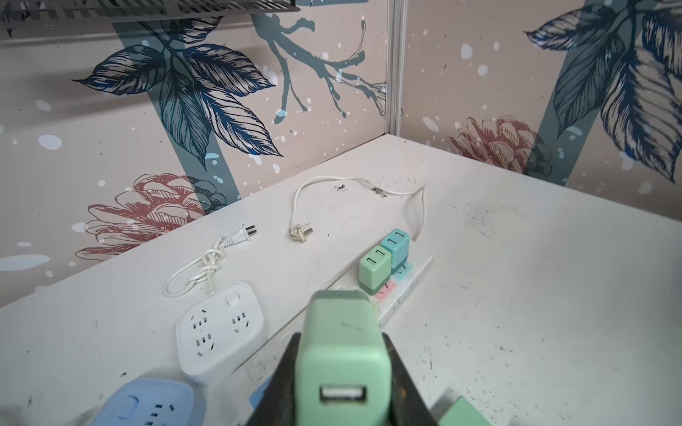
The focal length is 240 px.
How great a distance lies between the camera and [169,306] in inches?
14.19

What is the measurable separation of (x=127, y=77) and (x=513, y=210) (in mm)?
737

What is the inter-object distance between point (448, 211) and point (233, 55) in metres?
0.535

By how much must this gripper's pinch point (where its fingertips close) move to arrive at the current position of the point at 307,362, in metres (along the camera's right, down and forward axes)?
(-0.007, -0.014, -0.032)

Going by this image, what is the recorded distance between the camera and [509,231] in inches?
16.77

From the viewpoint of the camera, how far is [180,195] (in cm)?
52.2

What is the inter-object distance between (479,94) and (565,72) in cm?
16.6

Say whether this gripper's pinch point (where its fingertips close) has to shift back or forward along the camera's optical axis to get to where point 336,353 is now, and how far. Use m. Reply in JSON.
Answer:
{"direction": "back", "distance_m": 0.032}

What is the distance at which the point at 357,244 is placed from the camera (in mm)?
432

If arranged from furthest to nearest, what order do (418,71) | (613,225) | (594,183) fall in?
(418,71) → (594,183) → (613,225)

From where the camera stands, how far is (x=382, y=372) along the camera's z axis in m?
0.063

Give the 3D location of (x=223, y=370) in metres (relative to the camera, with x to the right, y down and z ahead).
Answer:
(-0.133, 0.175, 0.275)

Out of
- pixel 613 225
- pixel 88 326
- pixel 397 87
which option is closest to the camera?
pixel 88 326

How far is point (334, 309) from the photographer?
0.271 ft

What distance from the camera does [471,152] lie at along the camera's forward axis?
27.57 inches

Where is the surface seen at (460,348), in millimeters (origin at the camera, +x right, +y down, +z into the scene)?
(144, 157, 284)

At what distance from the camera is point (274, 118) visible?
600 mm

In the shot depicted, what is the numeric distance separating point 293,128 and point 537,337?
24.19 inches

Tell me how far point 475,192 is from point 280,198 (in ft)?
1.449

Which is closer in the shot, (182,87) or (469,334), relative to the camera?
(469,334)

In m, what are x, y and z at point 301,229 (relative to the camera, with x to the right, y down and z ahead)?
(-0.070, 0.037, 0.438)

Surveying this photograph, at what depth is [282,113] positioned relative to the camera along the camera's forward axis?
2.001 feet

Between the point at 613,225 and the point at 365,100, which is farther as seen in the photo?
the point at 365,100

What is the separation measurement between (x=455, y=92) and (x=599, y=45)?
10.81 inches

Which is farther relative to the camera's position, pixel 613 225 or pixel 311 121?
pixel 311 121

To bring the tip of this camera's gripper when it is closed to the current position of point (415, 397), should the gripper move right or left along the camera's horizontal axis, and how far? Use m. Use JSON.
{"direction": "right", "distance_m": 0.021}

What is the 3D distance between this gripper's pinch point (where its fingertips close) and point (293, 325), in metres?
0.220
